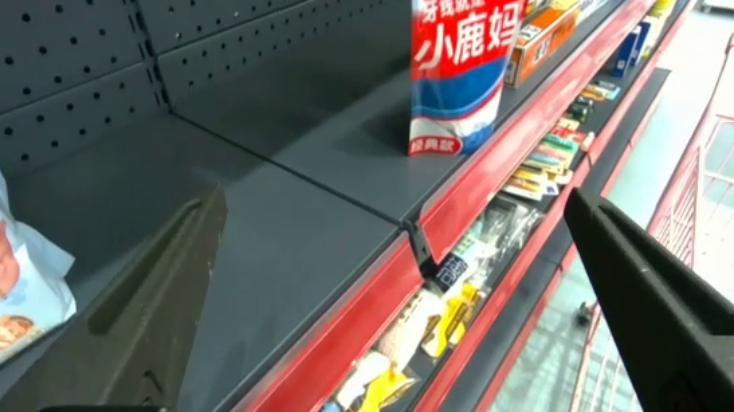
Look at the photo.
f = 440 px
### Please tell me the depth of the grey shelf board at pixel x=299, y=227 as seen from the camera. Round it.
about 33 cm

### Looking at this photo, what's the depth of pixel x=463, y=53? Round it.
about 33 cm

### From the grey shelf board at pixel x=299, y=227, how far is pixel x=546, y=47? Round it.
about 38 cm

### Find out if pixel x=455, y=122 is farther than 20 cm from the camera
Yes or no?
yes

